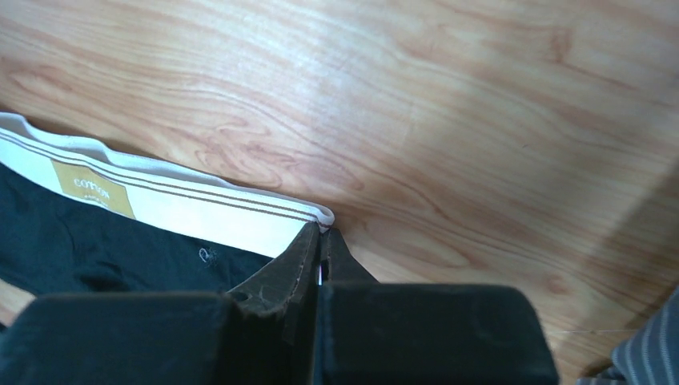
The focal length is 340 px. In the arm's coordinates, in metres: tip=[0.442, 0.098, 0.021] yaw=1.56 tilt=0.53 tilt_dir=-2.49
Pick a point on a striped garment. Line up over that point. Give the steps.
Striped garment: pixel (644, 358)
Going straight down, the gripper lands at: (326, 226)
Error right in the picture ≈ 0.113 m
Error up in the picture ≈ -0.010 m
Picture right, in the arm's axes = (cos(yaw), sin(yaw)) = (cos(1.56), sin(1.56)) = (0.011, 1.000)
Picture up, in the arm's axes = (-sin(yaw), cos(yaw)) = (-1.000, 0.011)
Move = error right × picture right + error up × picture up = 0.113 × (0.011, 1.000) + (-0.010) × (-1.000, 0.011) = (0.011, 0.113) m
Target = tip + move = (0.442, 0.098) + (0.011, 0.113) = (0.453, 0.211) m
Distance to move = √(0.011² + 0.113²) = 0.114 m
Lined up to begin with (within 0.02 m)? 0.114 ≥ 0.02, so no
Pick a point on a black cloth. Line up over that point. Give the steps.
Black cloth: pixel (76, 248)
Going straight down, the gripper lands at: (326, 226)
Error right in the picture ≈ -0.197 m
Error up in the picture ≈ -0.062 m
Picture right, in the arm's axes = (cos(yaw), sin(yaw)) = (cos(1.56), sin(1.56)) = (0.011, 1.000)
Picture up, in the arm's axes = (-sin(yaw), cos(yaw)) = (-1.000, 0.011)
Move = error right × picture right + error up × picture up = -0.197 × (0.011, 1.000) + (-0.062) × (-1.000, 0.011) = (0.060, -0.198) m
Target = tip + move = (0.442, 0.098) + (0.060, -0.198) = (0.502, -0.100) m
Distance to move = √(0.060² + (-0.198)²) = 0.207 m
Lined up to begin with (within 0.02 m)? 0.207 ≥ 0.02, so no
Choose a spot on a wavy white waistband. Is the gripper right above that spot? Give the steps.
Wavy white waistband: pixel (175, 198)
Going straight down, the gripper lands at: (326, 226)
Error right in the picture ≈ -0.081 m
Error up in the picture ≈ 0.002 m
Picture right, in the arm's axes = (cos(yaw), sin(yaw)) = (cos(1.56), sin(1.56)) = (0.011, 1.000)
Picture up, in the arm's axes = (-sin(yaw), cos(yaw)) = (-1.000, 0.011)
Move = error right × picture right + error up × picture up = -0.081 × (0.011, 1.000) + 0.002 × (-1.000, 0.011) = (-0.003, -0.081) m
Target = tip + move = (0.442, 0.098) + (-0.003, -0.081) = (0.439, 0.017) m
Distance to move = √((-0.003)² + (-0.081)²) = 0.081 m
Lined up (within 0.02 m)? 0.081 ≥ 0.02, so no
